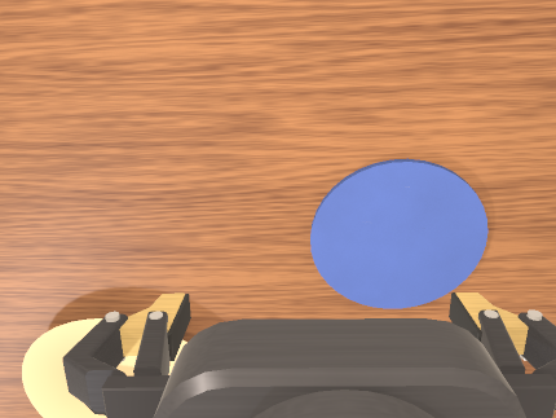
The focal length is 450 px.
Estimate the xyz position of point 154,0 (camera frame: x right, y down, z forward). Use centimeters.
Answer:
(-5.7, -9.7, 21.2)

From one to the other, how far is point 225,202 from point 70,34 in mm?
115

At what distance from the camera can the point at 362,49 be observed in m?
0.215

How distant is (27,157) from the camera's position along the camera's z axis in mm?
258

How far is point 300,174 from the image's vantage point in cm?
25.0

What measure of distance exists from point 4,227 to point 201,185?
128mm

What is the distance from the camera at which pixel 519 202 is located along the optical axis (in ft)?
0.814

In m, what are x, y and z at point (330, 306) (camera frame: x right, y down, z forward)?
(0.034, 0.063, 0.295)

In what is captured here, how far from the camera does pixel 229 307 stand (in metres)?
0.302

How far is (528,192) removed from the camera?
245mm

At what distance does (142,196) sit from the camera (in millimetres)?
265

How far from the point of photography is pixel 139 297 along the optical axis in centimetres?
30.4
